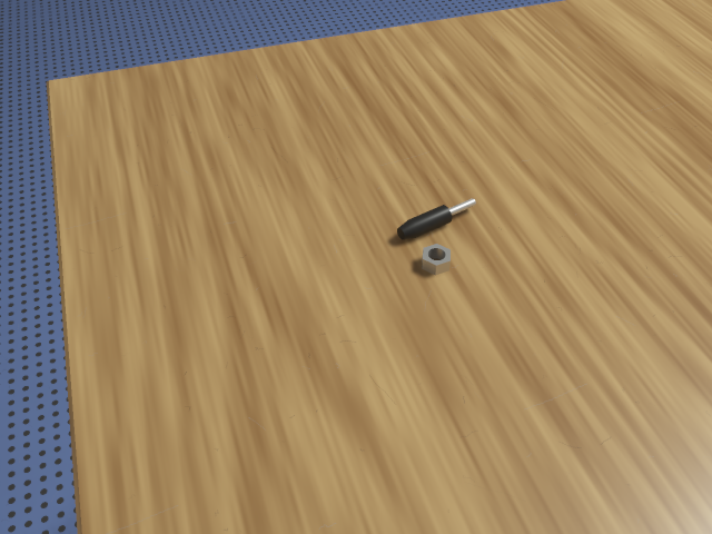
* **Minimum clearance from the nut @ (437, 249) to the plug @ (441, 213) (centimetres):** 1.1
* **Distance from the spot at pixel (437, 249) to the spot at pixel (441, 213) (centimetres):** 2.3
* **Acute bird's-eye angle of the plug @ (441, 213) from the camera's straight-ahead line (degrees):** 57
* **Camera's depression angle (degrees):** 45
